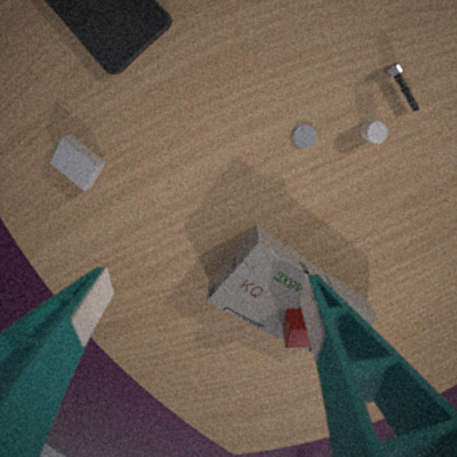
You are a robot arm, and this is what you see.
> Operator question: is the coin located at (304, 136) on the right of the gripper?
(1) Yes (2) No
(1) Yes
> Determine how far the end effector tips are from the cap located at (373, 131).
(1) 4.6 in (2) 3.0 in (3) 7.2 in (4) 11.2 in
(3) 7.2 in
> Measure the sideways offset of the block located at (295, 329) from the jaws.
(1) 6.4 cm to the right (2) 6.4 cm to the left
(1) 6.4 cm to the right
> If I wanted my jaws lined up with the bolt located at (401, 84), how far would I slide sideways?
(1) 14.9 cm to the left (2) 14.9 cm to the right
(2) 14.9 cm to the right
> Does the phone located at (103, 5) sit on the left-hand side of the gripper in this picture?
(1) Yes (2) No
(1) Yes
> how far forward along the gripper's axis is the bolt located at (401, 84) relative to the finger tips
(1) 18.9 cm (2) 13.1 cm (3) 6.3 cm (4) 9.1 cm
(2) 13.1 cm
